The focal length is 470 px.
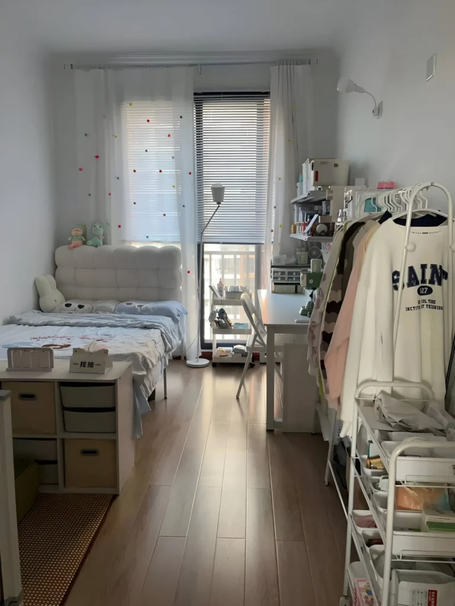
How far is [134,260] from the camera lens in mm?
4414

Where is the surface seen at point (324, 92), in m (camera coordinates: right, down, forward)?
(0.90, -1.94, 4.31)

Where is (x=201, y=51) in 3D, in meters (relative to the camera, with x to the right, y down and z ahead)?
(-0.24, -2.27, 4.22)

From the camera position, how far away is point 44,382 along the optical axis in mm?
2309

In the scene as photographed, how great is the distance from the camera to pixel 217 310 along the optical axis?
14.8 ft

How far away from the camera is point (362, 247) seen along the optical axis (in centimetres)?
171

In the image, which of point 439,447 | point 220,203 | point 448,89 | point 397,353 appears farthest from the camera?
point 220,203

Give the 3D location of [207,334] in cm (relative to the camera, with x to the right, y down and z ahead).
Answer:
(-22, 34, 495)

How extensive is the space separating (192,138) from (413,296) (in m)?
3.37

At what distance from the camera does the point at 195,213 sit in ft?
14.9

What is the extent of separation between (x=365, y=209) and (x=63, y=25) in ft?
9.98

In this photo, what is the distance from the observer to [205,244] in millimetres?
4805

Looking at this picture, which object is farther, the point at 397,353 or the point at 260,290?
the point at 260,290

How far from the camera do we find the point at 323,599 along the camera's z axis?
5.66 feet

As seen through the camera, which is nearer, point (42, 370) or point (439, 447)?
point (439, 447)

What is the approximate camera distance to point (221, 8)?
11.1 ft

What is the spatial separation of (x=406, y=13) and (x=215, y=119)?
234 cm

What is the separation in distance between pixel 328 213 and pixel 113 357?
1799mm

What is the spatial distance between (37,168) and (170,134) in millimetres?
1263

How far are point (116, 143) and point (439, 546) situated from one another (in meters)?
4.27

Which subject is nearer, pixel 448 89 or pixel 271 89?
pixel 448 89

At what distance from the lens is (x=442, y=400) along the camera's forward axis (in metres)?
1.62

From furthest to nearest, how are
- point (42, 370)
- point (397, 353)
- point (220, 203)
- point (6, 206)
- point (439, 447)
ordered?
point (220, 203)
point (6, 206)
point (42, 370)
point (397, 353)
point (439, 447)
